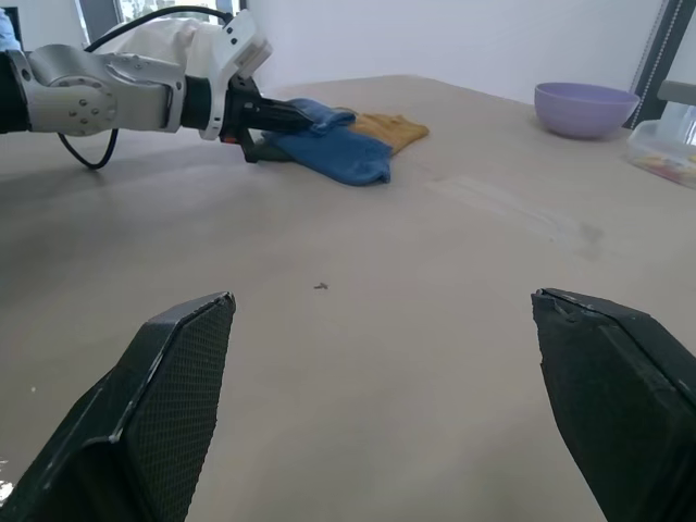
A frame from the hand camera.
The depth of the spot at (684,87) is 28.1 in.
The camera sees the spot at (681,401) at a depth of 2.3 in.
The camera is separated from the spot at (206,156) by 17.9 in.
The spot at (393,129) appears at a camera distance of 20.4 in.
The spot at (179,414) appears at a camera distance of 2.7 in.
